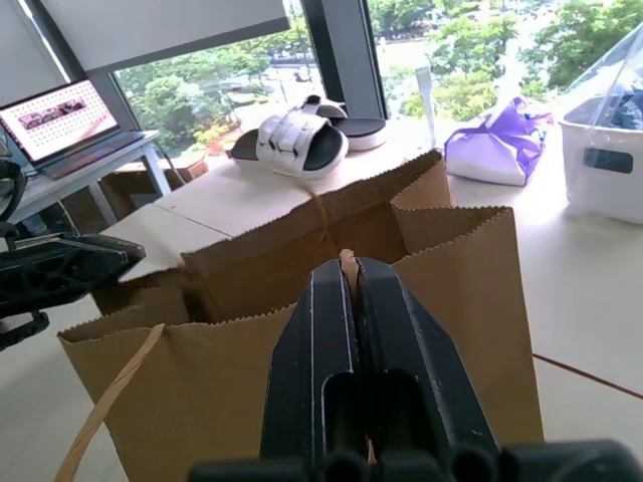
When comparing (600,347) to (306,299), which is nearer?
(306,299)

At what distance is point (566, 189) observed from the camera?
35.8 cm

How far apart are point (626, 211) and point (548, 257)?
0.073 m

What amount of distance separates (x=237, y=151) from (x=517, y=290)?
66.0cm

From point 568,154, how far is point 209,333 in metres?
0.344

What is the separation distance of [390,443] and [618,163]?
0.344 m

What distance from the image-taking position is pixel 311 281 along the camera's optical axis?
0.084 meters

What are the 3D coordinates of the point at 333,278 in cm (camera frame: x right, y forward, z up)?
(0.3, 8.5, -0.8)

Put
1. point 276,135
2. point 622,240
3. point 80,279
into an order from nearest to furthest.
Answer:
point 80,279 → point 622,240 → point 276,135

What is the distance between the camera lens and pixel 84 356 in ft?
0.463

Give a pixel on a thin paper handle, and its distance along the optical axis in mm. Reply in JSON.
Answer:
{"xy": [348, 263], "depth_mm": 93}

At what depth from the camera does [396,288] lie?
0.259 feet

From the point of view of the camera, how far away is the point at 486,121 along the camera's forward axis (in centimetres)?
43.3

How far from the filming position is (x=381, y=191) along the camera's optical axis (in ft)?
0.621

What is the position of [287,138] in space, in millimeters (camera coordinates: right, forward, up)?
(-44, 582, 153)

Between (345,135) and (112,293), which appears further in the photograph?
(345,135)

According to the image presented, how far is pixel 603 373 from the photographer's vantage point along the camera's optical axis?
0.764 ft

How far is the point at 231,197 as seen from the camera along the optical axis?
620mm
